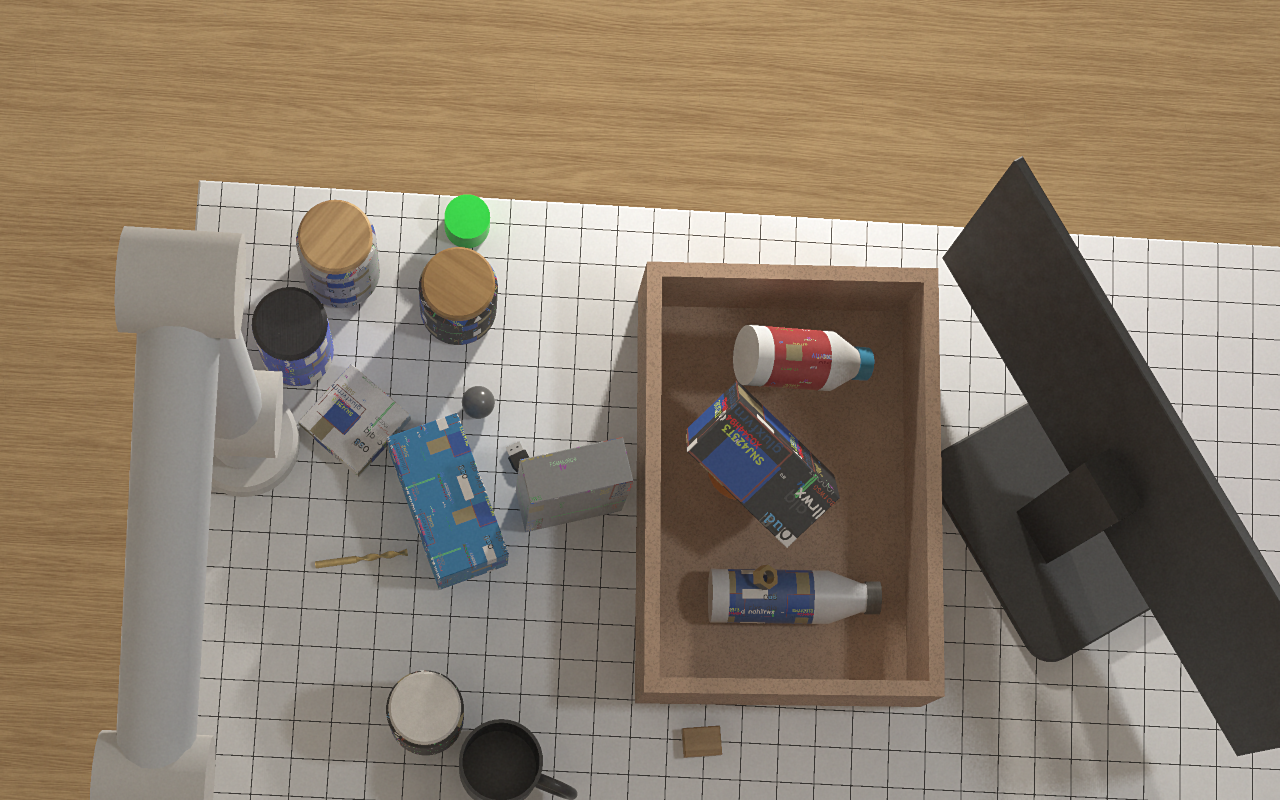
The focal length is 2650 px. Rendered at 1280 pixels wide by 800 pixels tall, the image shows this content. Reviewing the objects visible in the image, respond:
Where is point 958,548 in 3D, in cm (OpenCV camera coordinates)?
(29.3, 13.6, 243.5)

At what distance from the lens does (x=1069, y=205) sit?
11.282ft

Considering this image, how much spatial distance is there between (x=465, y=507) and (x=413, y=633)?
0.452 feet

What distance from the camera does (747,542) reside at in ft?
7.940

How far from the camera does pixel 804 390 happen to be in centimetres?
245.1

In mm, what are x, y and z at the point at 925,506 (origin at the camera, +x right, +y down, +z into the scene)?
(250, 93, 2326)

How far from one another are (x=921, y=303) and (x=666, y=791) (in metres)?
0.493

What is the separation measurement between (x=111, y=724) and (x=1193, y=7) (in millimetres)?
1673

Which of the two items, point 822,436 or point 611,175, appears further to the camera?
point 611,175

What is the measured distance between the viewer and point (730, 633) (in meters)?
2.403

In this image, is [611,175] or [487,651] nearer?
[487,651]

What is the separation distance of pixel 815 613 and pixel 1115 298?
42.5cm

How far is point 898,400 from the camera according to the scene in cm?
245.5

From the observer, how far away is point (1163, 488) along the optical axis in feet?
6.909

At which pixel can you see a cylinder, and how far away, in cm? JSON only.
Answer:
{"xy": [467, 221], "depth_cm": 242.6}

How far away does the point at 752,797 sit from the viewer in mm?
2379

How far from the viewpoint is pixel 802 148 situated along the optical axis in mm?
3429

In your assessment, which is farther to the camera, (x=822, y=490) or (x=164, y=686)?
(x=822, y=490)
